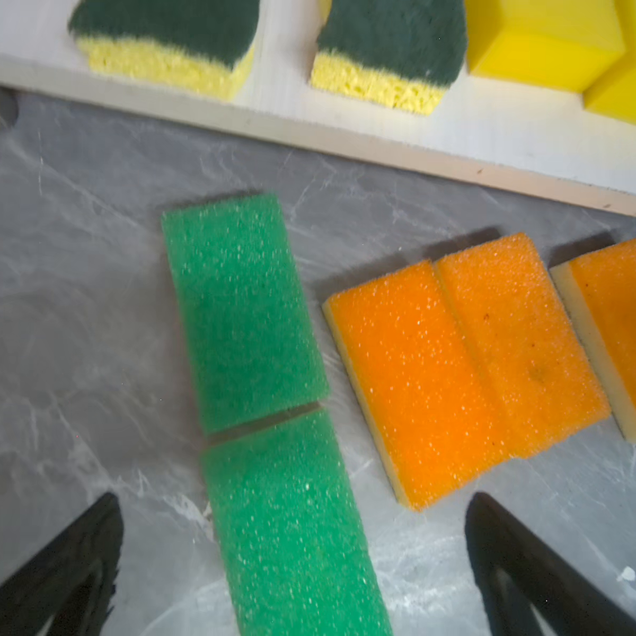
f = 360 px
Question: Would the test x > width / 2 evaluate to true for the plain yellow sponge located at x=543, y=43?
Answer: yes

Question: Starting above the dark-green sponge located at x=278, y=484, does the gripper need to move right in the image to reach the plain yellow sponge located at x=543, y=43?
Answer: yes

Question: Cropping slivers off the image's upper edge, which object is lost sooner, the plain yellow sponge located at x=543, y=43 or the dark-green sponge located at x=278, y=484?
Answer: the plain yellow sponge

